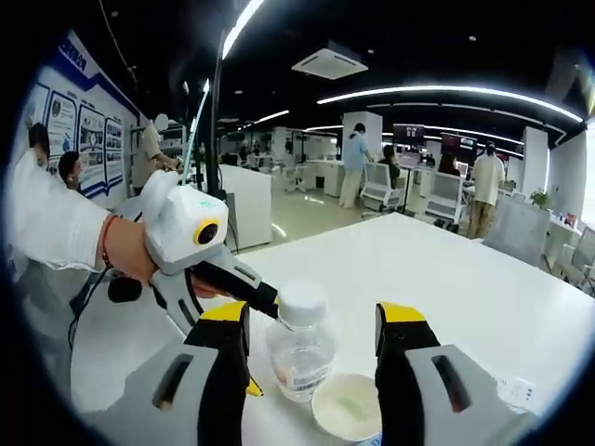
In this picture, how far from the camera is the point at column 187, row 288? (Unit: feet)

0.4

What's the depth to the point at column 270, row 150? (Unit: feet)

16.9

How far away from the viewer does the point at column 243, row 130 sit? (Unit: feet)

15.9

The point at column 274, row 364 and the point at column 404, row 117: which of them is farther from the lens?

point at column 404, row 117

